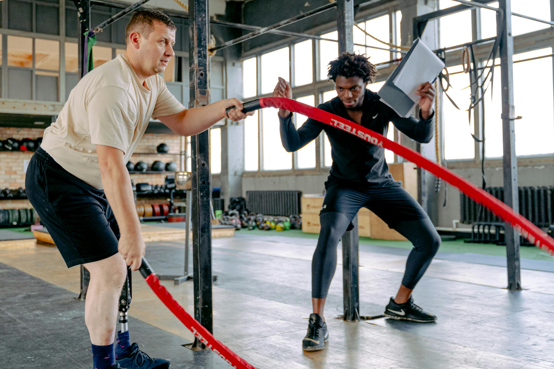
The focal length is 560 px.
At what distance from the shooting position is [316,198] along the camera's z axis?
11.1 meters

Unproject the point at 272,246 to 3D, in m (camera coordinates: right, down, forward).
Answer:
(-0.08, 0.97, 8.71)

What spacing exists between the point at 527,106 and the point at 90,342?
8701mm

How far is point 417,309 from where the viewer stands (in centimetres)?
365

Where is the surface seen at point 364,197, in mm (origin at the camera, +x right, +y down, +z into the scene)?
(522, 79, 3369)

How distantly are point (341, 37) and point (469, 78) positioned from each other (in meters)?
3.28

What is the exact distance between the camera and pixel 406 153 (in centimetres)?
201

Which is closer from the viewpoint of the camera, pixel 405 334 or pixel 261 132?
pixel 405 334

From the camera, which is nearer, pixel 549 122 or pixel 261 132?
pixel 549 122

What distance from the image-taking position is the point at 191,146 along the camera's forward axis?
3.10 meters

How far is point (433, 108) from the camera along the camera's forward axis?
326 cm

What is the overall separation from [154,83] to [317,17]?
38.2ft

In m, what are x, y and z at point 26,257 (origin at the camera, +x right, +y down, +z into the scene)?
(-3.33, 0.97, 7.28)

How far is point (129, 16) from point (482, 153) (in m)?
11.0

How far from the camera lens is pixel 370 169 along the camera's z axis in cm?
334

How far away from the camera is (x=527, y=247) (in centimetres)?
821

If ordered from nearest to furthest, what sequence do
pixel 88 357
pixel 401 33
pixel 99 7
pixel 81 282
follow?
1. pixel 88 357
2. pixel 81 282
3. pixel 401 33
4. pixel 99 7

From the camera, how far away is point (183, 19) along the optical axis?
644 inches

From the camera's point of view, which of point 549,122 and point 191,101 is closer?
point 191,101

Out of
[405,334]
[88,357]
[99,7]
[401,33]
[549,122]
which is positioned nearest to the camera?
[88,357]

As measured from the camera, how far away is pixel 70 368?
2646 millimetres

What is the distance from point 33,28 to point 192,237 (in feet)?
40.3

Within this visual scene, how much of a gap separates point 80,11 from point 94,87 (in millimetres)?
2451
